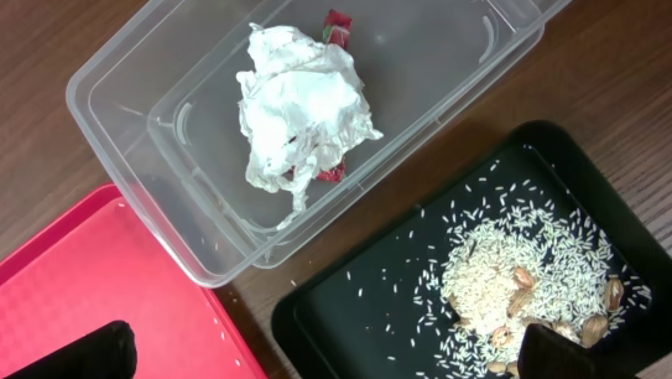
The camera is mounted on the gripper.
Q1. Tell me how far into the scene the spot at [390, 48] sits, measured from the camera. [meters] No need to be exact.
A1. 0.35 m.

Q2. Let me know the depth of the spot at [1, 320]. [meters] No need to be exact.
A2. 0.39 m.

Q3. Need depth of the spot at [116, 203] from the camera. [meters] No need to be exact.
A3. 0.38 m.

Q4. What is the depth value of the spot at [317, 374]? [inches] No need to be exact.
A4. 13 in.

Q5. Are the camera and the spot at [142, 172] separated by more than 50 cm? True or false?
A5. False.

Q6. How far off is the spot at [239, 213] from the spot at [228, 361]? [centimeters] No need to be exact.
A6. 13 cm.

